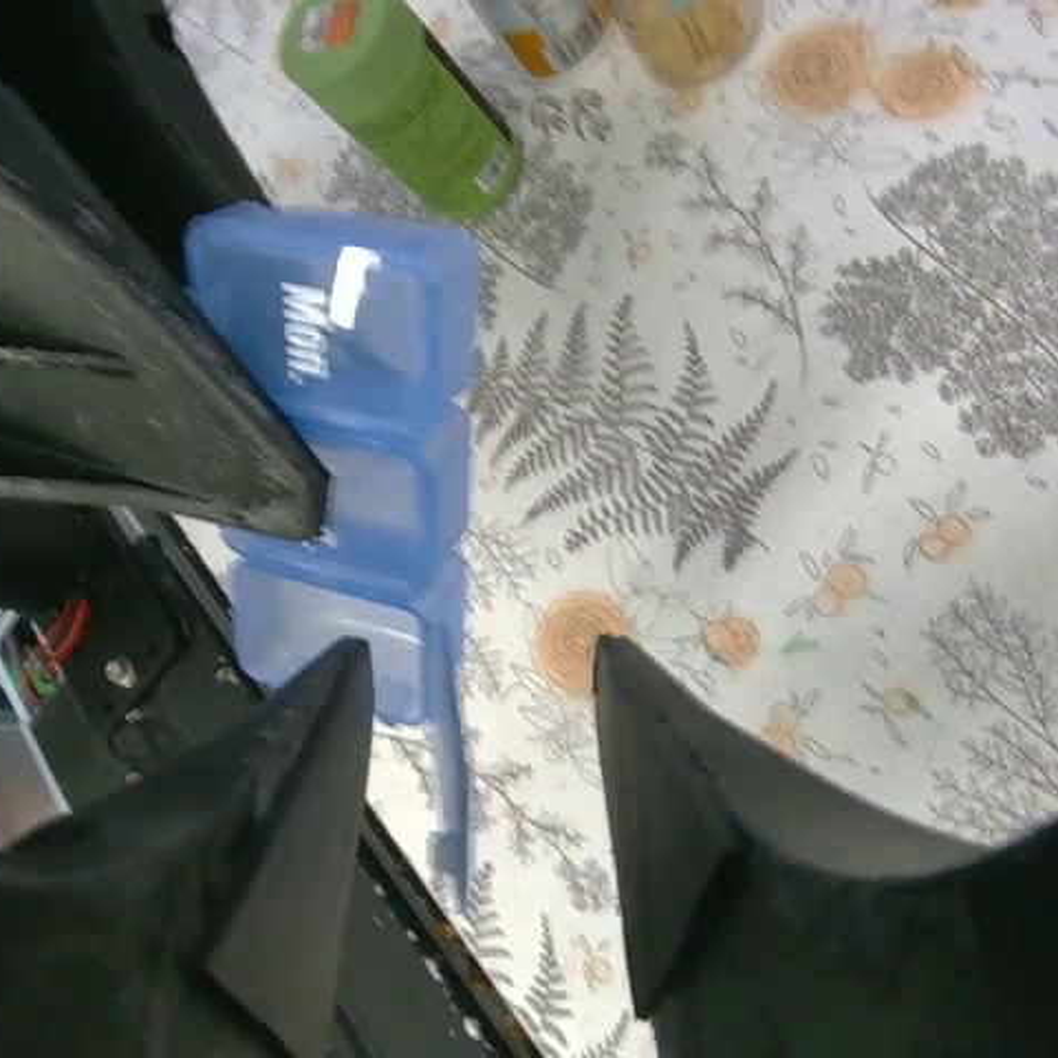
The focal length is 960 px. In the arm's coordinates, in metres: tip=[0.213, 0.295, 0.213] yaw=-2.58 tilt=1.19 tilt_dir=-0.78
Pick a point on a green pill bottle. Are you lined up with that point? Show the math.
Green pill bottle: at (358, 49)
Going straight down, the gripper lands at: (792, 722)
Offset right in the image ≈ -0.104 m
Offset up in the image ≈ 0.231 m
Image right, in the arm's axes = (cos(yaw), sin(yaw)) = (cos(-2.58), sin(-2.58)) = (-0.846, -0.533)
Image up, in the arm's axes = (-sin(yaw), cos(yaw)) = (0.533, -0.846)
Move = offset right × image right + offset up × image up = -0.104 × (-0.846, -0.533) + 0.231 × (0.533, -0.846) = (0.211, -0.140) m
Target = tip + move = (0.213, 0.295) + (0.211, -0.140) = (0.424, 0.155) m
Distance to move = √(0.211² + (-0.140)²) = 0.253 m
Lined up (within 0.02 m)? 0.253 ≥ 0.02, so no
